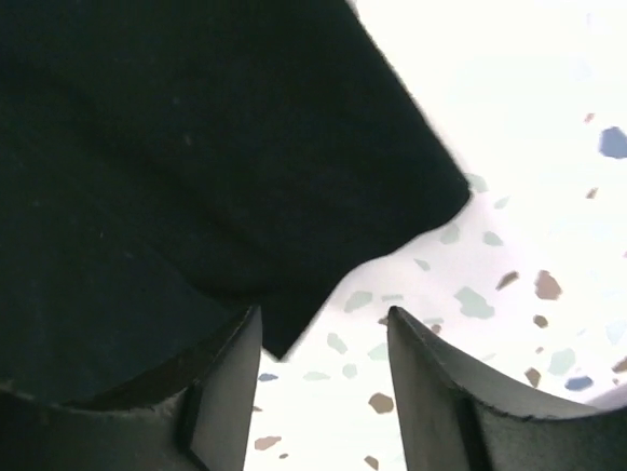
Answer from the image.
- Align with the black cloth near <187, 162>: left or right?
- left
- Given the gripper's current pointing direction, how far ahead of the fingertips is the black cloth near <187, 162>? Roughly is fine.
- about 62mm
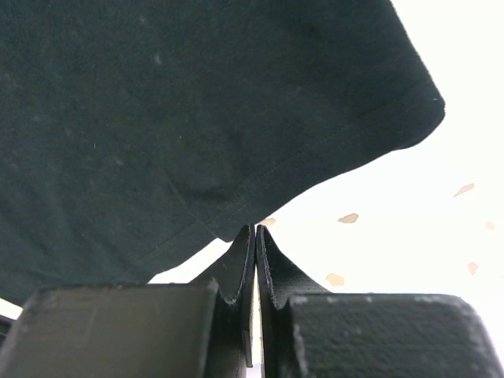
- Align with the black cloth near <165, 122>: left or right?
- left
- Given the gripper's current pointing direction, how far ahead of the fingertips is the black cloth near <165, 122>? Roughly is fine.
- about 38mm
